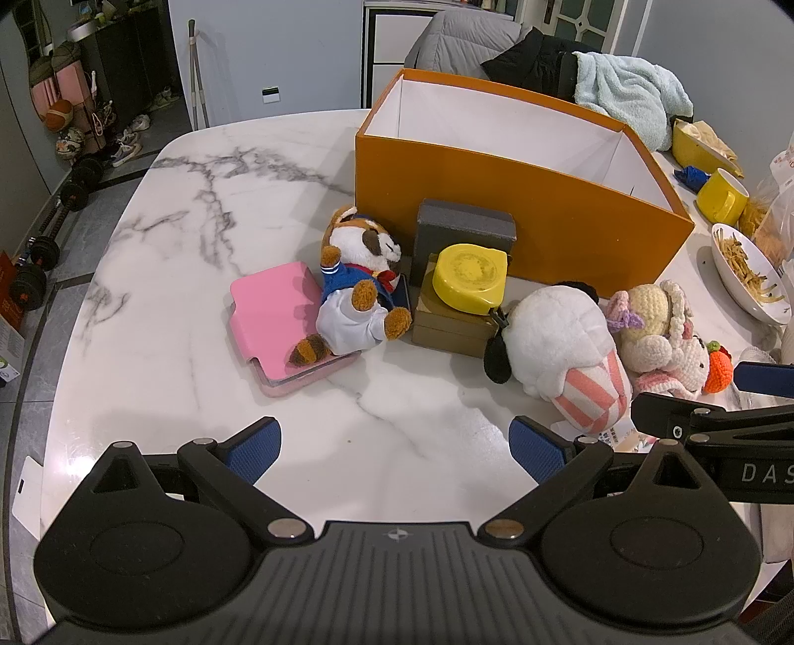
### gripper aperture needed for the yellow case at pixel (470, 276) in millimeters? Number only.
48

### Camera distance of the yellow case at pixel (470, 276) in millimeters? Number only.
241

